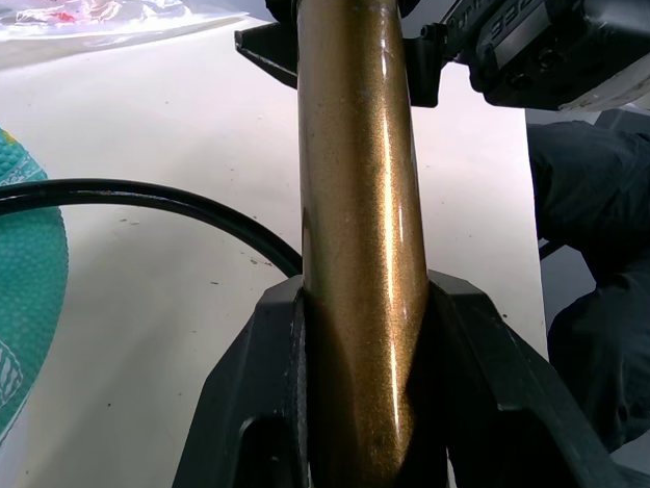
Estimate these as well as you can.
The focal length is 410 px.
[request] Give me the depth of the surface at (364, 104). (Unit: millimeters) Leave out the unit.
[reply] 83
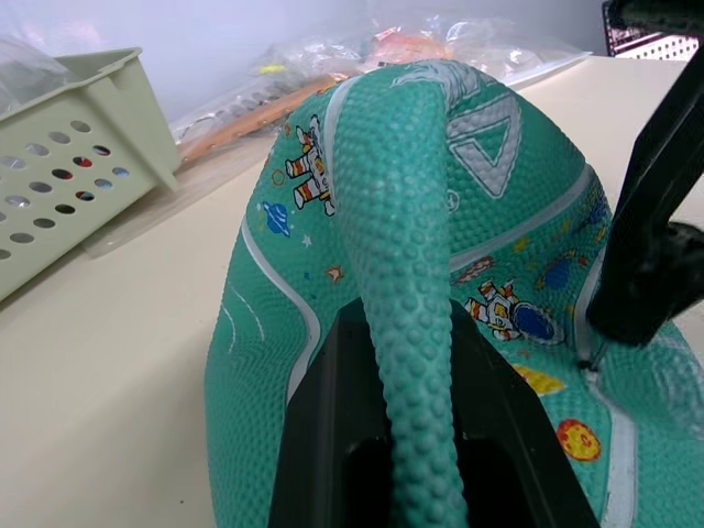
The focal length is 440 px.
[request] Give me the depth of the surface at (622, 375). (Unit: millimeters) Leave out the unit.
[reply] 110
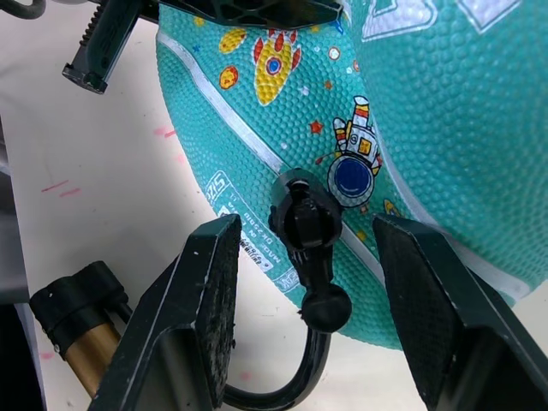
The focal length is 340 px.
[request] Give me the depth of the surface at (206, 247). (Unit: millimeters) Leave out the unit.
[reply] 77
